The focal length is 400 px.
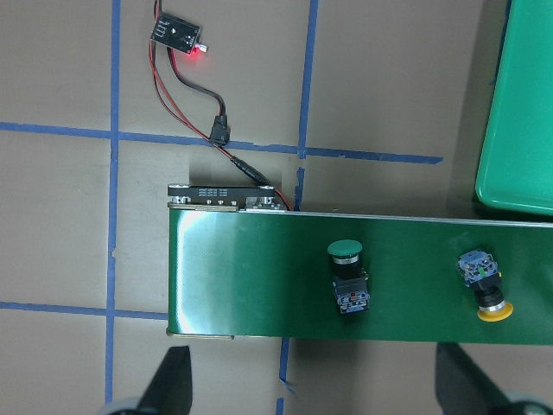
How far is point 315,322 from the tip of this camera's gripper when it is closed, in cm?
32.4

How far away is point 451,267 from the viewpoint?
468 mm

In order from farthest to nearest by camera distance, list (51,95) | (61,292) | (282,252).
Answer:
(61,292) > (51,95) > (282,252)

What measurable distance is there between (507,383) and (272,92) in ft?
1.717

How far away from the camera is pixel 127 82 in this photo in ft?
1.642

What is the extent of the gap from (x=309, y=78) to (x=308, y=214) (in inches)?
6.97

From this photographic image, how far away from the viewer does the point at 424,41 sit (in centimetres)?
50.1

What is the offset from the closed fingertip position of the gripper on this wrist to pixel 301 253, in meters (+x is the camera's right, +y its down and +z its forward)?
(0.013, -0.006, 0.302)

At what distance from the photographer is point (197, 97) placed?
0.505 meters

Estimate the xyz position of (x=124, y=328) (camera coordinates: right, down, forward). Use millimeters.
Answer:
(-211, 164, 549)

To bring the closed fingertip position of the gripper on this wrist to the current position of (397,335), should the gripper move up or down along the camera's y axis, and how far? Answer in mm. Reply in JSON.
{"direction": "down", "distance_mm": 94}

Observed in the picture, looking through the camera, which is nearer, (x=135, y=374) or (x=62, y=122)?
(x=62, y=122)

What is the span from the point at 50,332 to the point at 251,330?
0.292 meters

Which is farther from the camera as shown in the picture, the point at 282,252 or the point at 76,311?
the point at 76,311

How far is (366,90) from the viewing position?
1.667ft

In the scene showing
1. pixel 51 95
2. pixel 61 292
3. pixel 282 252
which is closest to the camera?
pixel 282 252

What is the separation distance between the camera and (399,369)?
0.565 meters

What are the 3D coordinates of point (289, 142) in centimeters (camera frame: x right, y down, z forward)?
(1.3, -8.6, 51.6)

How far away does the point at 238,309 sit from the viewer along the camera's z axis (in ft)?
1.540

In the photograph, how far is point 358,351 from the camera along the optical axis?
560 mm

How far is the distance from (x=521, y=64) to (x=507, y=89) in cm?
3.5

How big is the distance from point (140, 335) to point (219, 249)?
0.656ft

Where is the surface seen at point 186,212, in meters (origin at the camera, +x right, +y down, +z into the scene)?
(-0.105, 0.004, 0.453)

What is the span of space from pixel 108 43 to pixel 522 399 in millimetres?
744

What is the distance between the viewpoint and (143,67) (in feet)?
1.634

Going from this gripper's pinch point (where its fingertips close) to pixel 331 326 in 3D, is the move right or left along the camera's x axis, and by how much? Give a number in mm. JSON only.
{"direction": "right", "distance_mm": 50}
